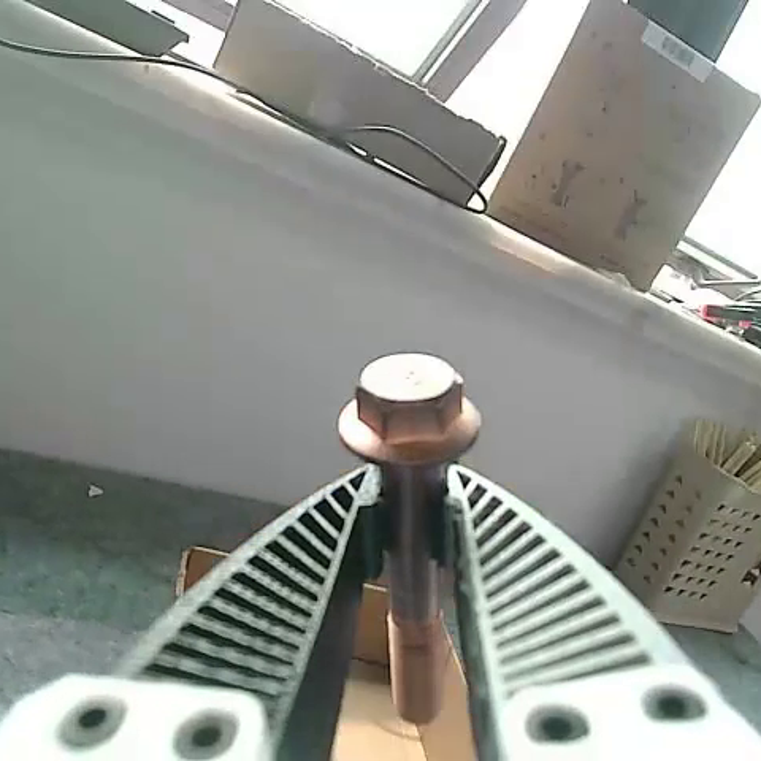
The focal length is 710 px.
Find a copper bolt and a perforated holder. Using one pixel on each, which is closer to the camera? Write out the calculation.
Copper bolt: at (408, 476), depth: about 11.8 cm
Perforated holder: at (717, 523), depth: about 65.7 cm
Compare the depths: 11.8 < 65.7
Closer: copper bolt
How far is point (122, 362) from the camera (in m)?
0.483
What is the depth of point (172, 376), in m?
0.499
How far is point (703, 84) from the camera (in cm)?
58.4
